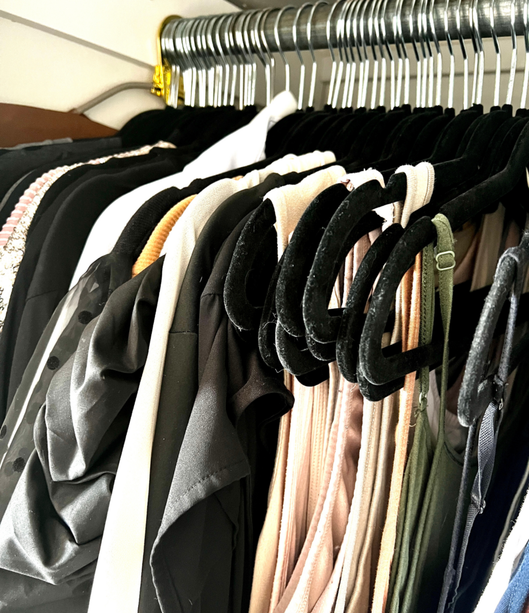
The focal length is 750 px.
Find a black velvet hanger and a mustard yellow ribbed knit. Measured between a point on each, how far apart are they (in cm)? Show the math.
Black velvet hanger: pixel (303, 262), depth ≈ 57.7 cm
Mustard yellow ribbed knit: pixel (160, 236), depth ≈ 71.2 cm
Offset in the image plane ≈ 13.4 cm
Depth offset = 71.2 - 57.7 = 13.5 cm
Straight-line distance = sqrt(offset in the image plane^2 + depth offset^2) = sqrt(13.4^2 + 13.5^2) = 19.0 cm
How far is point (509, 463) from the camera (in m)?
0.769
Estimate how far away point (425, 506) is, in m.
0.652
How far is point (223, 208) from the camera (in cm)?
67.8
